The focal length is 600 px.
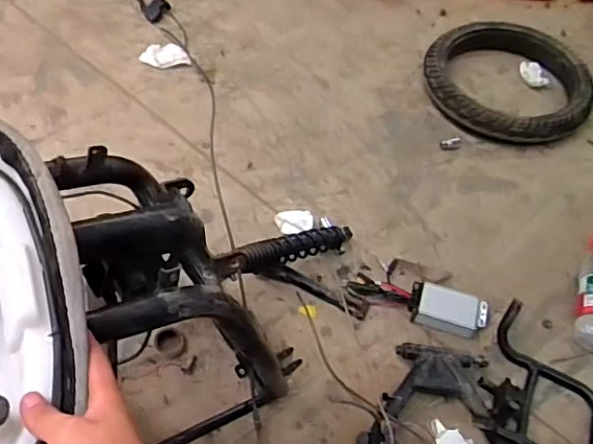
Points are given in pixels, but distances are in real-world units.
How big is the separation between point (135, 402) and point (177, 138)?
1.835 ft

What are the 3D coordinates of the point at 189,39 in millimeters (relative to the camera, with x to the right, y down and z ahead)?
(-248, -422, 1407)

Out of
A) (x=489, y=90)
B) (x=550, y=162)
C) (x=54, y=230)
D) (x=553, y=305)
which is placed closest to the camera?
(x=54, y=230)

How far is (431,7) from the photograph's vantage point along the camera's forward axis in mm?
1457

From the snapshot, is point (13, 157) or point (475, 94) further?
point (475, 94)

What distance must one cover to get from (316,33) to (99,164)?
956mm

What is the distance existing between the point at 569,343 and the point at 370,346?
321 mm

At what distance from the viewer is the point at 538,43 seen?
1.250 m

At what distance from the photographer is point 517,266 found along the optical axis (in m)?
1.085

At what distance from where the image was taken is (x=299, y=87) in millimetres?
1341

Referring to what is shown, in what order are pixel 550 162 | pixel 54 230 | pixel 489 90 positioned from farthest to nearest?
pixel 489 90
pixel 550 162
pixel 54 230

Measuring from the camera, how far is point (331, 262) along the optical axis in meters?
1.084

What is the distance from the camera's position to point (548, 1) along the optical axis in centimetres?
138.6

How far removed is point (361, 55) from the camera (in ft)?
4.627

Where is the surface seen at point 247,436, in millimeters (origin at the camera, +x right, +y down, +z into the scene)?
(-75, 325, 888)

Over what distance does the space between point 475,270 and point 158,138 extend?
677mm

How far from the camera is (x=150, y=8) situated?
1.447 m

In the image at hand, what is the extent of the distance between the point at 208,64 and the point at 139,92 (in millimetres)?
166

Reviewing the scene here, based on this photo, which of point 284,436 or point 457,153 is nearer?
point 284,436

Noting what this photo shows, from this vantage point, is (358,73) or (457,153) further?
(358,73)

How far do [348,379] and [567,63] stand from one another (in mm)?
763

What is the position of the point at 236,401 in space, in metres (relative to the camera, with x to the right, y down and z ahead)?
(-0.095, 0.286, 0.934)

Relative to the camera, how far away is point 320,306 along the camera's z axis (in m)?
1.024
